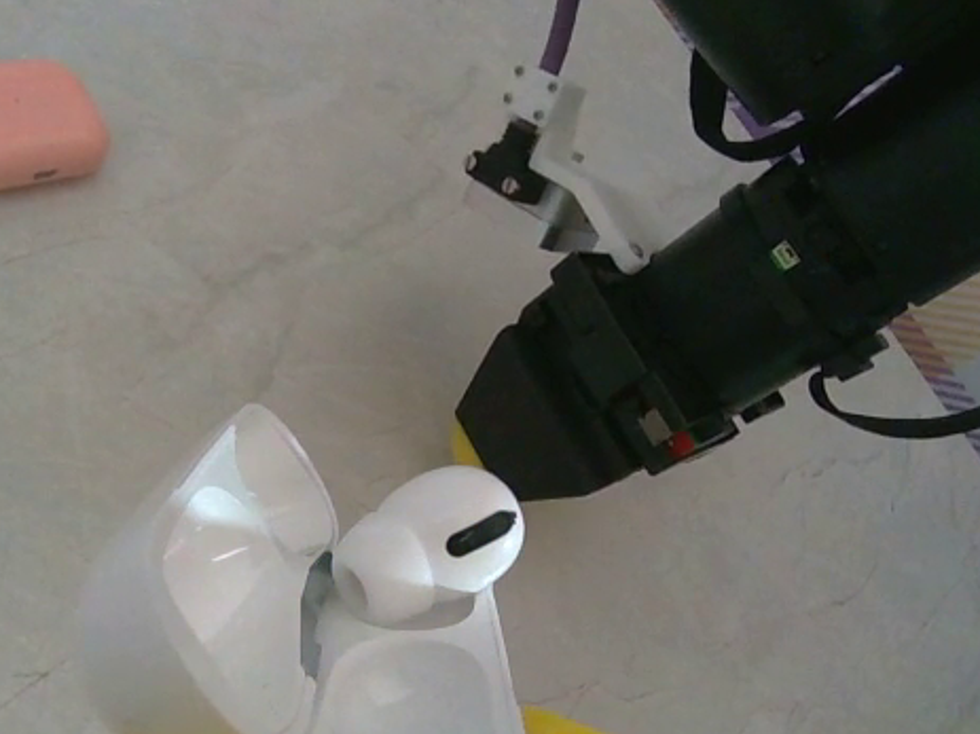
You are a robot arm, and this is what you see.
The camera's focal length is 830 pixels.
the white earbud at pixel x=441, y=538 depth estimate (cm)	9
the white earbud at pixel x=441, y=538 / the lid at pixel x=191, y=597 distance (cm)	3
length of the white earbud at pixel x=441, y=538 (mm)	22
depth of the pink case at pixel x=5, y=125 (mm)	275
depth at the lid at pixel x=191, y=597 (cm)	7
